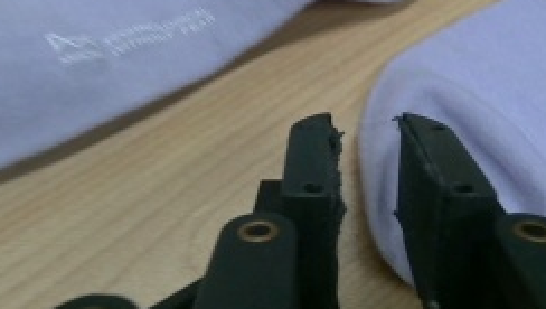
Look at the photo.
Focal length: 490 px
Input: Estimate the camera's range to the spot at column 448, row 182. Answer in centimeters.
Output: About 7.4 cm from the camera.
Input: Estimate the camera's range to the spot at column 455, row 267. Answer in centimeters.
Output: The spot at column 455, row 267 sits about 7.3 cm away.
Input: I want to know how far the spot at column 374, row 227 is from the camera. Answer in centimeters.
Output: Depth: 10.1 cm.
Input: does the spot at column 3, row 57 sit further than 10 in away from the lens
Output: No
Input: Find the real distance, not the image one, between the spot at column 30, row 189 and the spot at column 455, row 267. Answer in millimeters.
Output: roughly 99 mm
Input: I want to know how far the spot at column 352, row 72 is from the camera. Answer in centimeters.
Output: Roughly 13.6 cm.
